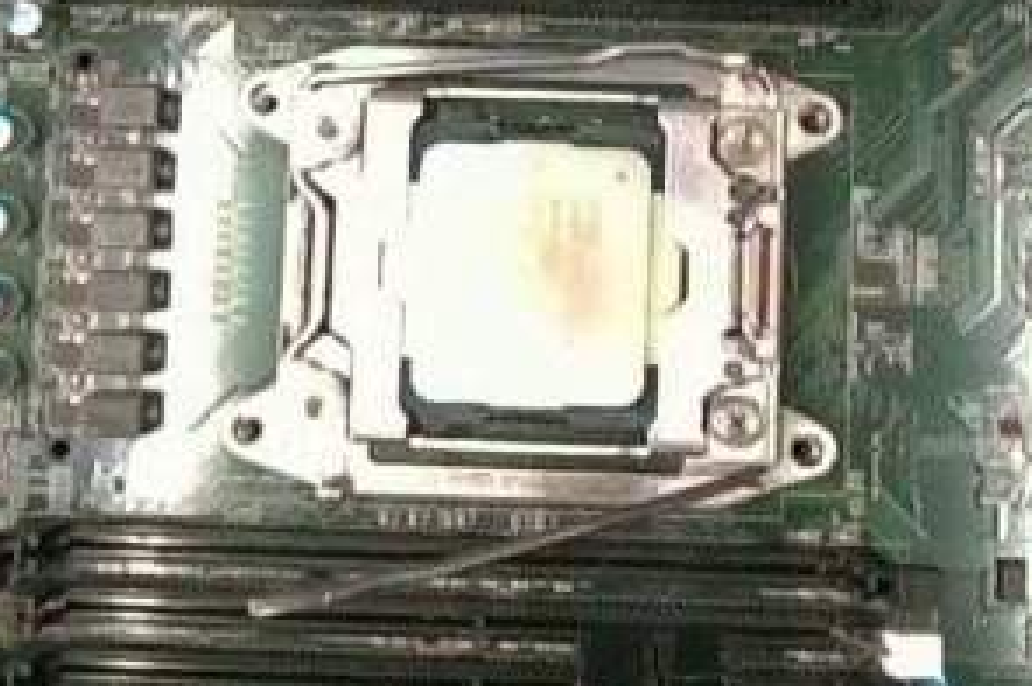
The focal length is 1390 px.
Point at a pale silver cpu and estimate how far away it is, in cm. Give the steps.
Location: (529, 232)
Opposite edges: (524, 498), (529, 50)
Apparent size = √((529 - 524)² + (498 - 50)²) = 448 px
Real size ≈ 7.5 cm
Depth = focal length · real size / apparent size = 1390 · 7.5 / 448 = 23.3 cm
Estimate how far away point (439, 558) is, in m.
0.230
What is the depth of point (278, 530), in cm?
23.0
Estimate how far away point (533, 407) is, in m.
0.226
